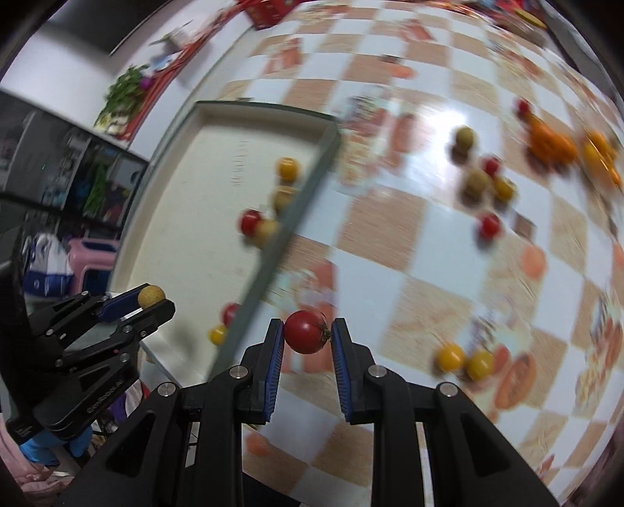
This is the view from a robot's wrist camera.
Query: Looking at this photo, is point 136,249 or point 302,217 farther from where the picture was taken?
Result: Point 136,249, it's more distant.
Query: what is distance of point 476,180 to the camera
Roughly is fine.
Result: Maybe 14 cm.
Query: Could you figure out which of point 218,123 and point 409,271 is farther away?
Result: Point 218,123 is the farther one.
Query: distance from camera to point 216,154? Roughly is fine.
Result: Roughly 25 cm from the viewpoint.
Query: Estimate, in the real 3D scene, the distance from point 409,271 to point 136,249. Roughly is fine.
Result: Straight line: 33 cm.
